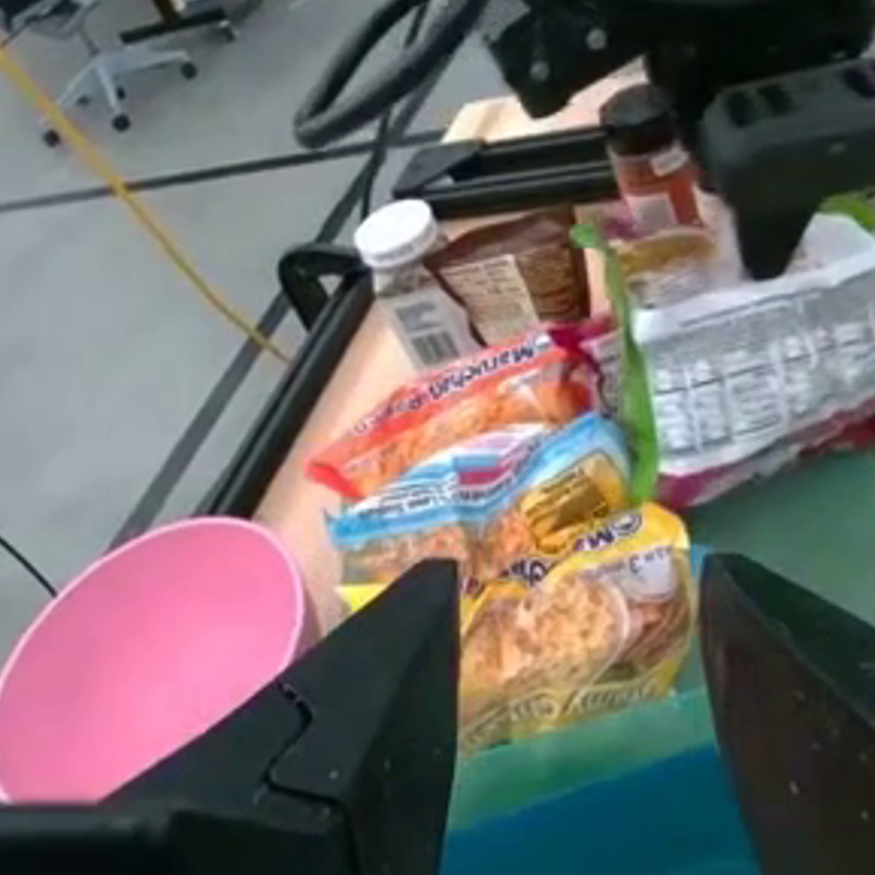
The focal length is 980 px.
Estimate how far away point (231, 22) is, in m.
4.327
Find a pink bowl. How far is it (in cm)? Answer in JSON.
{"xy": [174, 628], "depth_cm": 47.6}
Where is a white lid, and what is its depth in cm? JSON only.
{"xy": [395, 237], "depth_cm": 52.7}
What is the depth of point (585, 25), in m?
0.285
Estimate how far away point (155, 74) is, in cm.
419.5
